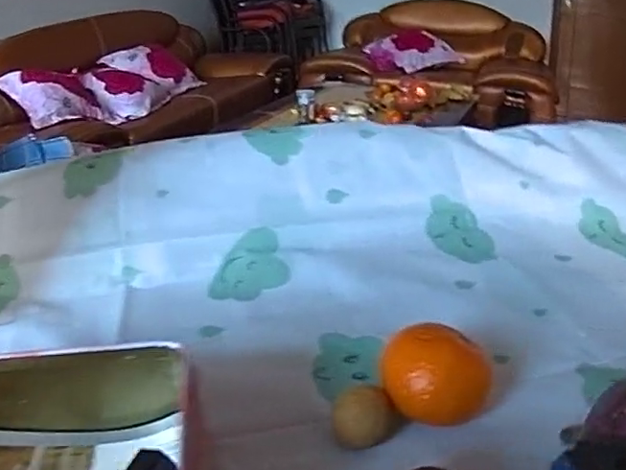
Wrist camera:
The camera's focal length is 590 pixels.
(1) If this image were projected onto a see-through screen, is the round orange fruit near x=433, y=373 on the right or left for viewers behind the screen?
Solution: left
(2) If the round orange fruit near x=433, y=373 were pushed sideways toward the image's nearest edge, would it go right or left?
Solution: right
